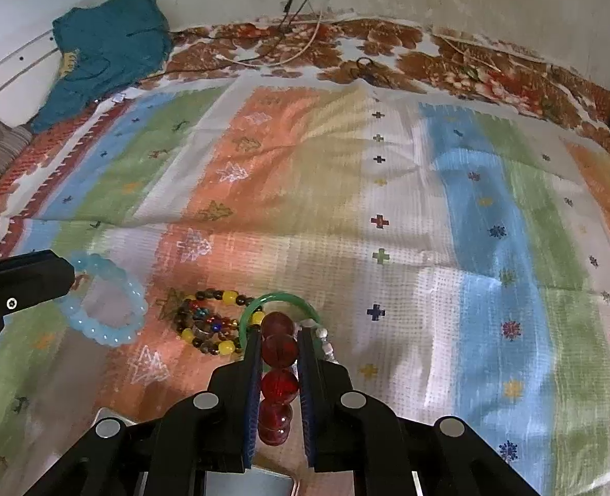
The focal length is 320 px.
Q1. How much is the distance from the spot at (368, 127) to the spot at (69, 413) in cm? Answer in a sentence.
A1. The distance of the spot at (368, 127) from the spot at (69, 413) is about 52.6 centimetres.

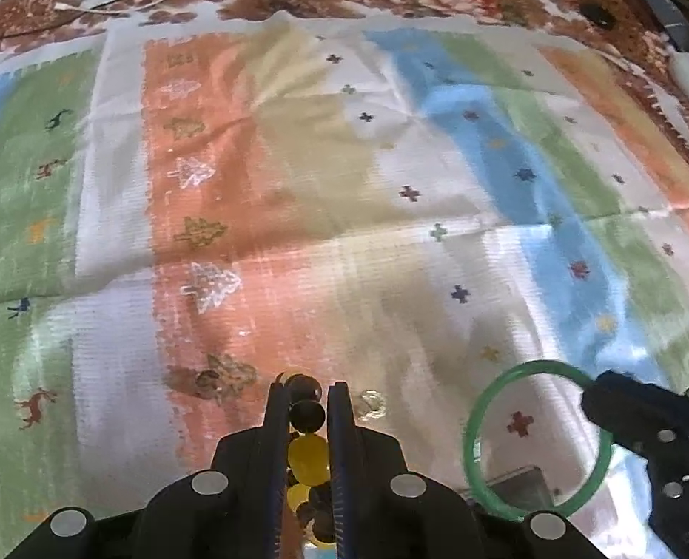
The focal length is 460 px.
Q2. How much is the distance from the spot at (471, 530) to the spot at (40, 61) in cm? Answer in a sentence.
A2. The distance of the spot at (471, 530) from the spot at (40, 61) is about 66.9 centimetres.

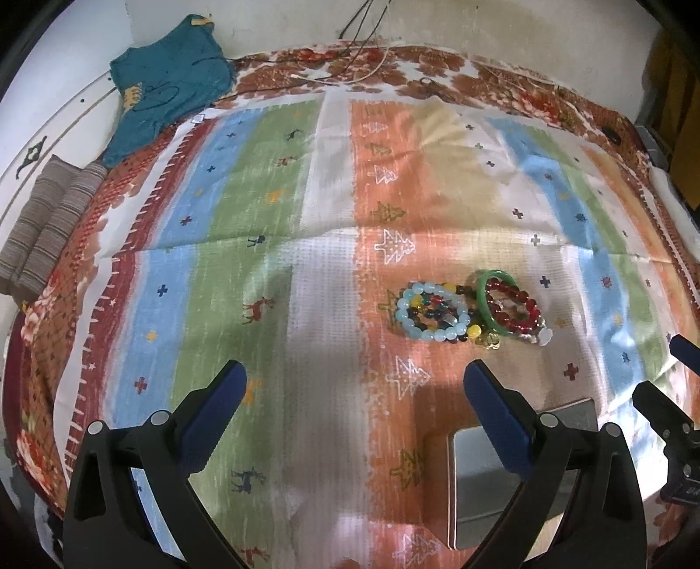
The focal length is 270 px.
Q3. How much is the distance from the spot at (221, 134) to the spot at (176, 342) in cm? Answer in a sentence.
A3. The distance of the spot at (221, 134) from the spot at (176, 342) is about 41.5 centimetres.

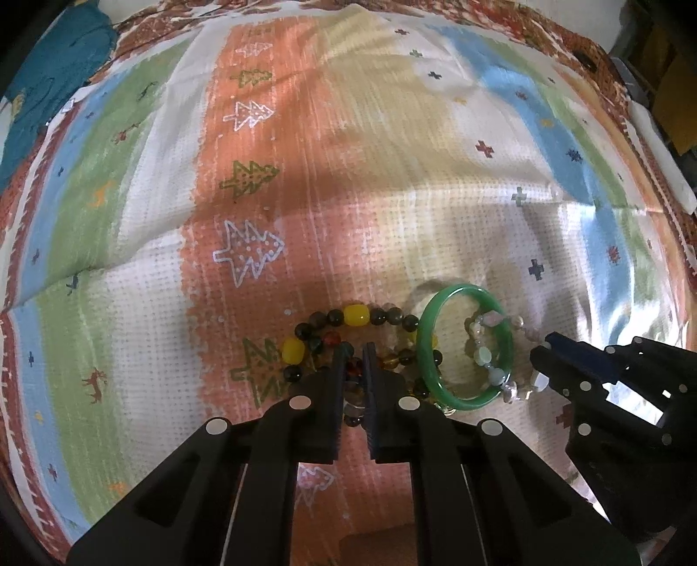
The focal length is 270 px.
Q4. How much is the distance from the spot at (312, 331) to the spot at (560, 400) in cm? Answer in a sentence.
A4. The distance of the spot at (312, 331) from the spot at (560, 400) is about 18.3 centimetres.

